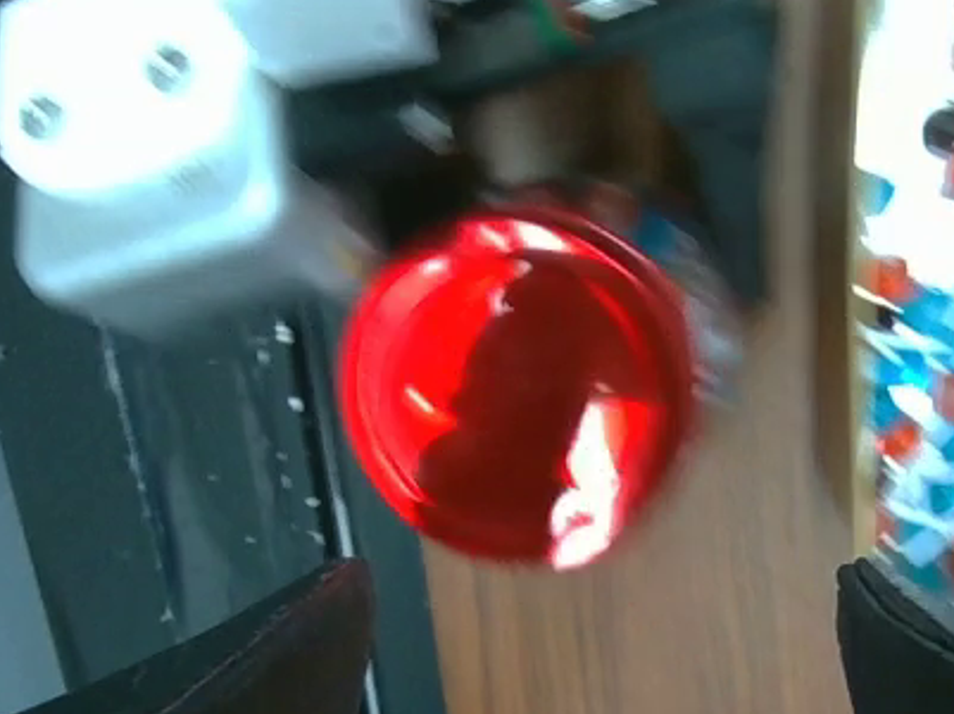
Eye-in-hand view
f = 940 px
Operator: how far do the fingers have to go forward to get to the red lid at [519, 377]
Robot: ~1.2 inches.
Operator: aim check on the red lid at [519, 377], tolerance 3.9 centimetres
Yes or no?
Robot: Yes.
